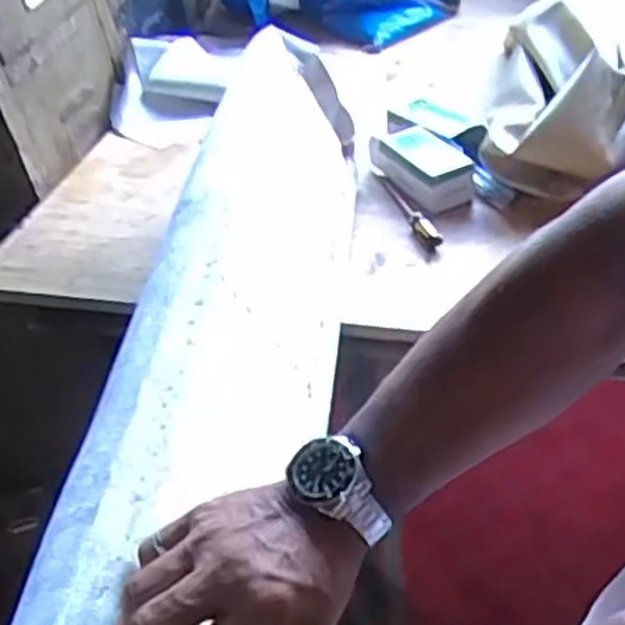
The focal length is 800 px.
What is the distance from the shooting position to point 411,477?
0.44 m

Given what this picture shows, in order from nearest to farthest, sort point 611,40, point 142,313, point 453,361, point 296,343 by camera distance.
1. point 453,361
2. point 142,313
3. point 296,343
4. point 611,40

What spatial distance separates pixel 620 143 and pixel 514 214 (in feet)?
0.48

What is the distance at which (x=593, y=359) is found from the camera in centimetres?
41.7

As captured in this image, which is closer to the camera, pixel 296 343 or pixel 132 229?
pixel 296 343

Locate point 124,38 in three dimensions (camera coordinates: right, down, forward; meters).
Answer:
(-0.275, -0.404, 1.296)

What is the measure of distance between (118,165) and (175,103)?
0.16 meters

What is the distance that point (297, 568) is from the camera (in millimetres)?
395

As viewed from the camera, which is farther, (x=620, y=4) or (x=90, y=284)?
(x=620, y=4)

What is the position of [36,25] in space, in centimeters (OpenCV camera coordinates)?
(-34.0, -35.4, 110.2)

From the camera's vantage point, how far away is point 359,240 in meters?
0.96

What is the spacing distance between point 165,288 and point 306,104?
0.48 m

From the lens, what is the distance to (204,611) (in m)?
0.38

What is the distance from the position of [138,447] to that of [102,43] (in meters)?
0.91

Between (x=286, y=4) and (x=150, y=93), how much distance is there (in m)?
0.39

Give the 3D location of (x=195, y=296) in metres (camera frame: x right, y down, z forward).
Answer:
(-0.083, -0.010, 0.597)

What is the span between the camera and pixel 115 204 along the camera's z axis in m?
1.06

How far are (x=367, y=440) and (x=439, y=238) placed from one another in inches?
20.12

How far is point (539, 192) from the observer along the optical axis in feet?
3.19

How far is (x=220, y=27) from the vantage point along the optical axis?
5.155 ft

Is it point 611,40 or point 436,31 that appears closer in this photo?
point 611,40

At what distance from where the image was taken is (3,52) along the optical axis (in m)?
1.04

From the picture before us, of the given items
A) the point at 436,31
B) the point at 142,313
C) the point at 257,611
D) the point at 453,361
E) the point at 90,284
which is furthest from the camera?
the point at 436,31
